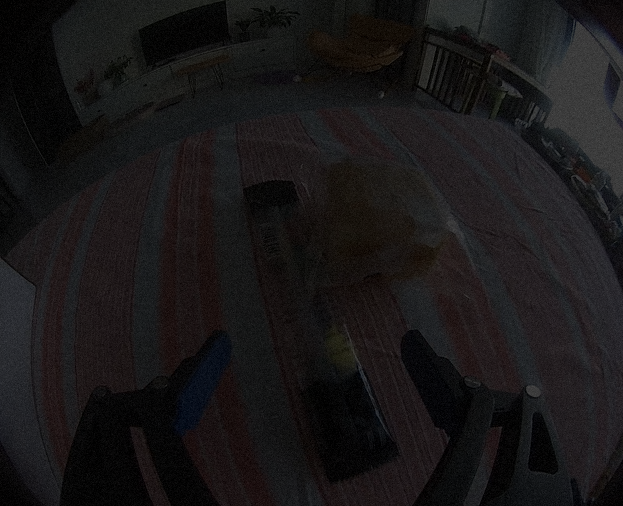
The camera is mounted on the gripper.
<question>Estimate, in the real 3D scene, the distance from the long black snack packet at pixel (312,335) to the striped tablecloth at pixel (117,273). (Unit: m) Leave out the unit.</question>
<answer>0.179</answer>
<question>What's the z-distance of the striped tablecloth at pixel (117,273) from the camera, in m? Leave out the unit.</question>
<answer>0.159</answer>
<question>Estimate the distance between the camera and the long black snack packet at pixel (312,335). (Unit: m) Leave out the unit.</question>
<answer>0.137</answer>
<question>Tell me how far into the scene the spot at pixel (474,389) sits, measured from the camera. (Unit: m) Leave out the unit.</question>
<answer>0.060</answer>
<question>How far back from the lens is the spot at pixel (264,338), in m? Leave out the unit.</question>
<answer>0.140</answer>
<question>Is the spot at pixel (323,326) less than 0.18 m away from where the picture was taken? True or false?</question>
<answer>true</answer>
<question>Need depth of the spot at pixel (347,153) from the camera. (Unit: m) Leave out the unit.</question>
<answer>0.229</answer>
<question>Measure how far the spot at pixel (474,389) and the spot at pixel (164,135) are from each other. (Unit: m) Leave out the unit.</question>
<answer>1.882</answer>
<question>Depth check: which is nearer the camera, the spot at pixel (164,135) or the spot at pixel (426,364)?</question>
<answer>spot at pixel (426,364)</answer>
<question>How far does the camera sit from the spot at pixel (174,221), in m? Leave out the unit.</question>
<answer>0.184</answer>
